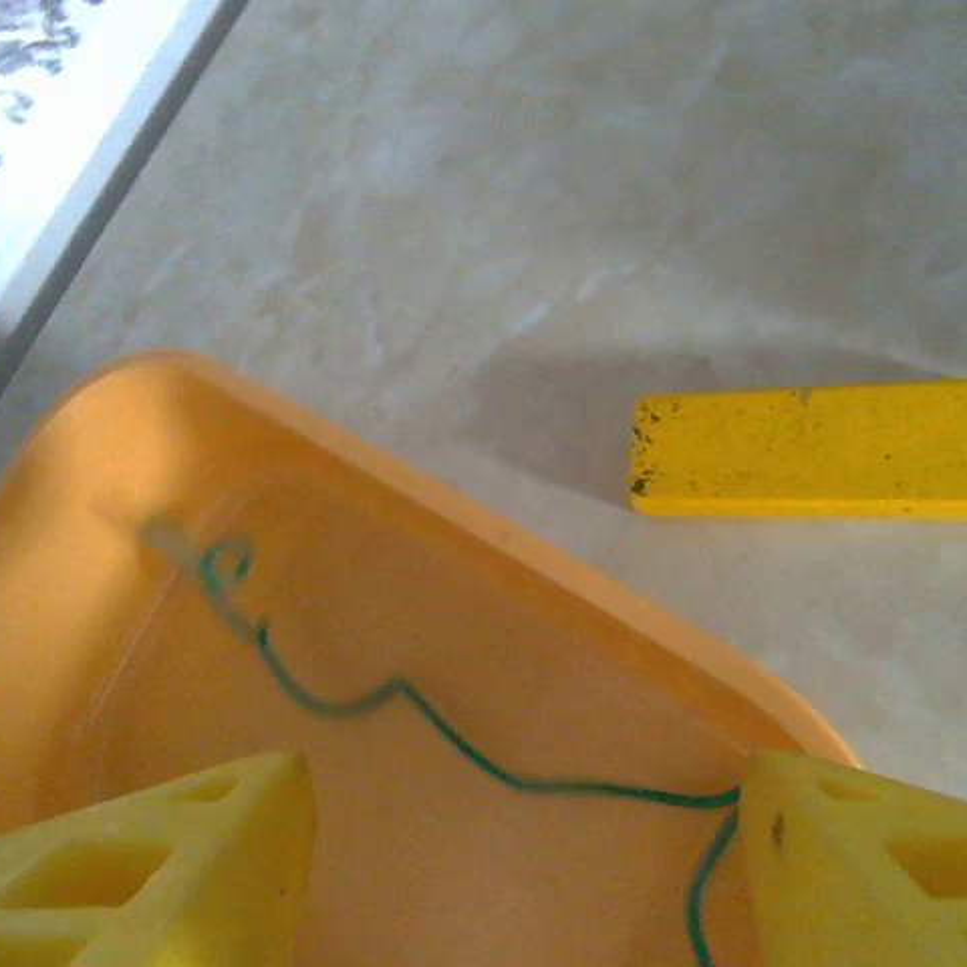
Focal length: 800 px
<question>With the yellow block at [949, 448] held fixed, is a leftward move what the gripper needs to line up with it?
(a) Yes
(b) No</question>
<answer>(b)</answer>
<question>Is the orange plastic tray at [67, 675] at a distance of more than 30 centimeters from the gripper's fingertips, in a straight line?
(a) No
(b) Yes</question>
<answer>(a)</answer>
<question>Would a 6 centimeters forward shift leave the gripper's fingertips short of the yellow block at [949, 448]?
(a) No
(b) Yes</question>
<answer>(b)</answer>
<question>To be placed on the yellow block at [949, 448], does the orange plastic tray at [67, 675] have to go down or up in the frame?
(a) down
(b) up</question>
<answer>(b)</answer>
